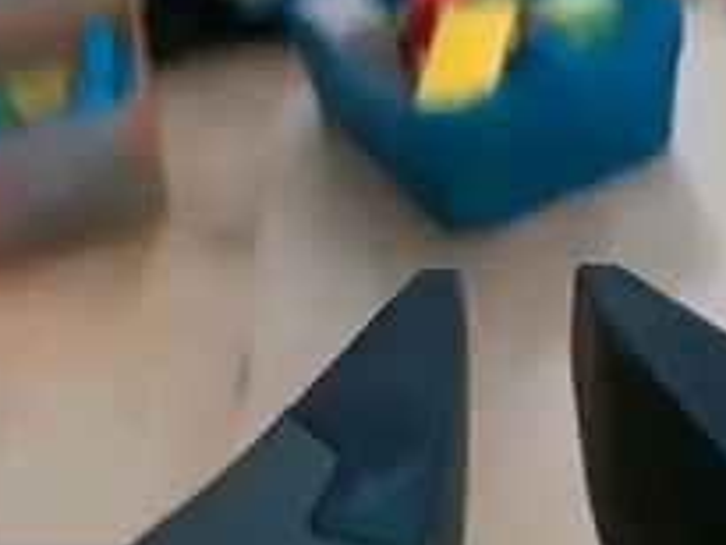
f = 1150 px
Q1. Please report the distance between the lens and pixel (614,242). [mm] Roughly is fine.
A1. 447 millimeters

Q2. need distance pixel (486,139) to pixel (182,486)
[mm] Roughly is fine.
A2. 169 millimeters

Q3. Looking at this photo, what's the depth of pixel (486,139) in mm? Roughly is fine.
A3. 441 millimeters

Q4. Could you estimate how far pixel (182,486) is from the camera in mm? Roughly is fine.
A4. 389 millimeters

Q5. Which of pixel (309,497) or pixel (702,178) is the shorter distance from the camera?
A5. pixel (309,497)

